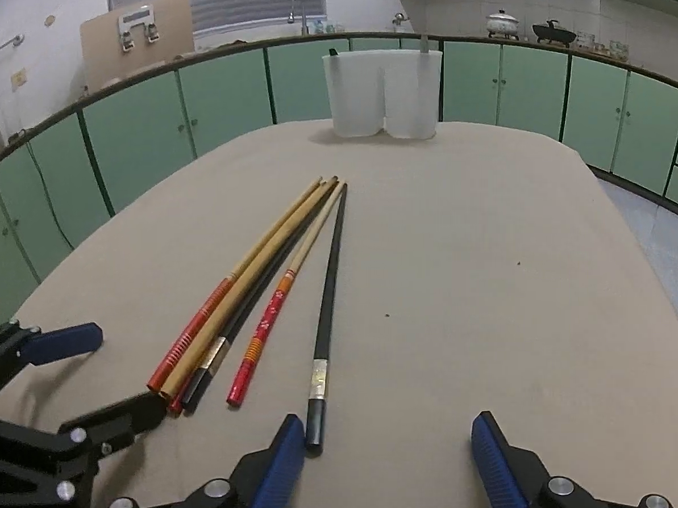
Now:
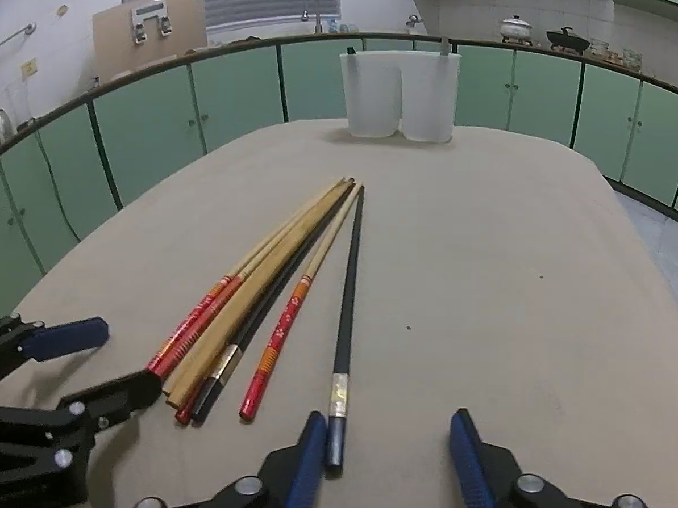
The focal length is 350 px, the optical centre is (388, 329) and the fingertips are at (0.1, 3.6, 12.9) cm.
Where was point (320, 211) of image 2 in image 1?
[304, 210]
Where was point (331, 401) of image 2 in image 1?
[311, 385]
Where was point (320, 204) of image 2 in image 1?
[303, 203]
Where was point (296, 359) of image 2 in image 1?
[280, 350]
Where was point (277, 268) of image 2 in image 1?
[262, 265]
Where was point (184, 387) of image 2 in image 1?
[175, 378]
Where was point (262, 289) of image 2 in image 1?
[248, 285]
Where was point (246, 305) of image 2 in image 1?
[233, 301]
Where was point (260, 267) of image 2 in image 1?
[248, 268]
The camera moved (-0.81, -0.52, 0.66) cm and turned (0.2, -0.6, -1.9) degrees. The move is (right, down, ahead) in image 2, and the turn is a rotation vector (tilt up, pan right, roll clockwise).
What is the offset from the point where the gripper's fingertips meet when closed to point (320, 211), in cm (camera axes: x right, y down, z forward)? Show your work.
Match in image 1: (304, 210)
Lens distortion: small
Without the rotation = (304, 210) rotated by (-0.2, 0.6, 1.9) degrees = (312, 209)
Shift in x = 312 - 320 = -8 px, too small to triangulate
Estimated depth ≈ 24.3 cm
Right of the camera ≈ -4.9 cm
Down from the camera ≈ -8.7 cm
Offset = (right, down, depth) - fingertips = (-4.9, -8.7, 24.3) - (0.1, 3.6, 12.9) = (-5.0, -12.3, 11.4) cm
Would closing now pinch that exact spot? no
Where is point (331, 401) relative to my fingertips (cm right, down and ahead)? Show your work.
Match in image 1: (311, 385)
Lens distortion: small
Without the rotation = (311, 385) rotated by (-0.2, 0.6, 1.9) degrees = (313, 384)
Shift in x = 313 - 331 = -18 px
Pixels from centre = 313 - 388 = -75 px
Depth = (focal length · move right - pixels from centre · move ahead) / shift = (350 · (-0.81) - (-75) · 0.66) / (-18) = (-283.5 - (-49.5)) / (-18) = -234 / (-18) = 13.0 cm
Right of the camera = (x - centre x) · depth / focal length = (331 - 388) · 13.0 / 350 = -2.1 cm
Down from the camera = (y - centre y) · depth / focal length = (401 - 329) · 13.0 / 350 = 2.7 cm
Offset = (right, down, depth) - fingertips = (-2.1, 2.7, 13.0) - (0.1, 3.6, 12.9) = (-2.2, -0.9, 0.1) cm
Would closing now pinch that exact spot? maybe
